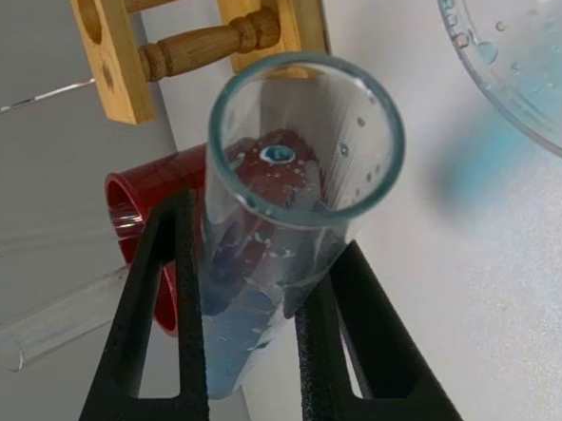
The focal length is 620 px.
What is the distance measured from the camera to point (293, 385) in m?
0.44

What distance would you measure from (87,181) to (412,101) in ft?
0.94

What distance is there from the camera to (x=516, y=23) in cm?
14.7

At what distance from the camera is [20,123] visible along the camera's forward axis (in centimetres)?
40.9

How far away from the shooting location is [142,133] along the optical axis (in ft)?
1.50

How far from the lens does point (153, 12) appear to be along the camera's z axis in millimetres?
409

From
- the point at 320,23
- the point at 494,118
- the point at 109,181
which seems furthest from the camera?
the point at 109,181

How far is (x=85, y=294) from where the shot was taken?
22.0 centimetres

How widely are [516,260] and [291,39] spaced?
11.9 centimetres

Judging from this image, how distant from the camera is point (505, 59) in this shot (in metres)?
0.14

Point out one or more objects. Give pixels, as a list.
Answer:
- tube (294,180)

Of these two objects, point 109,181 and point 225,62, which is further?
point 225,62

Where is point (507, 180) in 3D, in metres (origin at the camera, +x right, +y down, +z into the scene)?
(0.070, -0.009, 0.205)

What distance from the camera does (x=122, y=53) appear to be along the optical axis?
0.21 metres

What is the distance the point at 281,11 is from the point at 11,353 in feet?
0.54

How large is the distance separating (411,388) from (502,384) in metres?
0.17

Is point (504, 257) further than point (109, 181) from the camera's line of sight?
No

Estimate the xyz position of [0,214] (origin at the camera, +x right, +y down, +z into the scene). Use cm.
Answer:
(-20.1, 0.2, 41.5)
